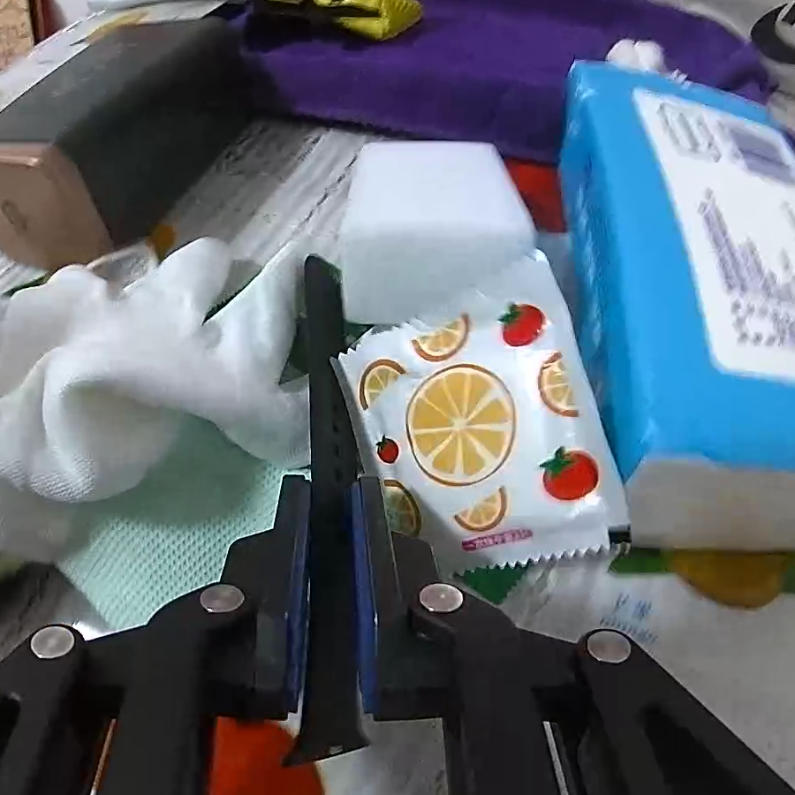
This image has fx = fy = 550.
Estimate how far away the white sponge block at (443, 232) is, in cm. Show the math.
Real size: about 5.0 cm
Endpoints: (340, 232), (534, 232)
Size in the image = 534 - 340 = 194 px
Depth = focal length * real size / size in the image = 550 * 5.0 / 194 = 14.2 cm
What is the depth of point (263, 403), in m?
0.127
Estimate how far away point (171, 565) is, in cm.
11.6
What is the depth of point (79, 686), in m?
0.057
